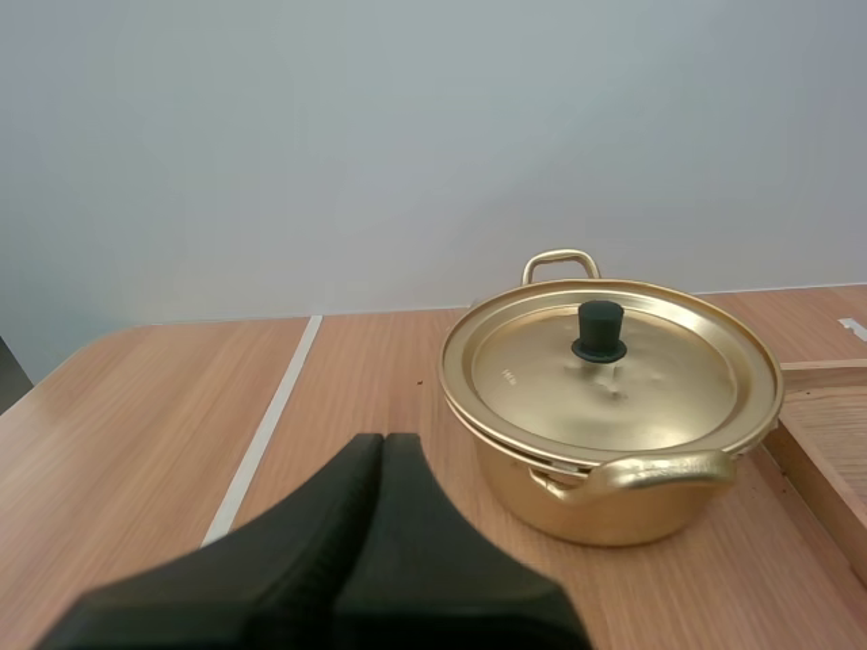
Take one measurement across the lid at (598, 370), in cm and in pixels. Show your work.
Actual span ≈ 16.8 cm
Opposite edges: (464, 317), (762, 436)
Span in pixels = sqrt((762 - 464)^2 + (436 - 317)^2) = 321 px
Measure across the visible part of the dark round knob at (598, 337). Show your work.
Actual span ≈ 3.1 cm
Opposite edges: (598, 301), (598, 362)
Span in pixels = 362 - 301 = 61 px
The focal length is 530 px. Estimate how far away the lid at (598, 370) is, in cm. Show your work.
Depth = focal length * actual span / span in pixels = 530 * 16.8 / 321 = 27.7 cm
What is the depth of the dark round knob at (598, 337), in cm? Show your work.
Depth = focal length * actual span / span in pixels = 530 * 3.1 / 61 = 26.9 cm
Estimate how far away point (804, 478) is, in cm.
27.3
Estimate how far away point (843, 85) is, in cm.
38.2
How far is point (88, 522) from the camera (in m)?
0.300
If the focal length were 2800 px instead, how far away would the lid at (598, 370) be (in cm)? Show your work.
Depth = focal length * actual span / span in pixels = 2800 * 16.8 / 321 = 146.5 cm
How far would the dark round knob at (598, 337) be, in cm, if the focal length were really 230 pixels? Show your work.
Depth = focal length * actual span / span in pixels = 230 * 3.1 / 61 = 11.7 cm
